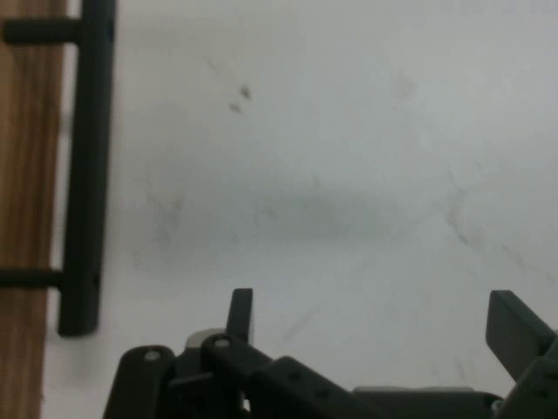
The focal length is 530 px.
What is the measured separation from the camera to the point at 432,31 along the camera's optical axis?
33.4 centimetres

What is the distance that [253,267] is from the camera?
0.317 metres

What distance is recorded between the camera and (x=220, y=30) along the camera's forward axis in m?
0.343

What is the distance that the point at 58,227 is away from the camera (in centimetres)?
32.7

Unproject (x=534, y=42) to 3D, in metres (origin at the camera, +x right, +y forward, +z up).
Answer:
(0.158, 0.329, 0.103)

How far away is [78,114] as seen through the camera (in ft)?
0.858

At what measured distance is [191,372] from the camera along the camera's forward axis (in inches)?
5.04

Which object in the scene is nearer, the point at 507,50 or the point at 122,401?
the point at 122,401

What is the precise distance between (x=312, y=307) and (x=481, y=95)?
165mm

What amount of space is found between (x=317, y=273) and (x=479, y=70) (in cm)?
16.0

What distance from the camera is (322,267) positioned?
1.031 feet

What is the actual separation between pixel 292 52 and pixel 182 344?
0.632 ft

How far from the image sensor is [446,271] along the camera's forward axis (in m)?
0.310

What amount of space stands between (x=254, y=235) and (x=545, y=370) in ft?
0.727

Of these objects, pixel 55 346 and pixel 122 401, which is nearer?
pixel 122 401

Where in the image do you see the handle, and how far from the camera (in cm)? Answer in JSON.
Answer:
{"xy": [88, 175], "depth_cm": 26.0}

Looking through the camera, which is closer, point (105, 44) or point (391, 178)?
point (105, 44)

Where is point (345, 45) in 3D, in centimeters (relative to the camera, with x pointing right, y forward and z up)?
(4.2, 33.6, 10.4)
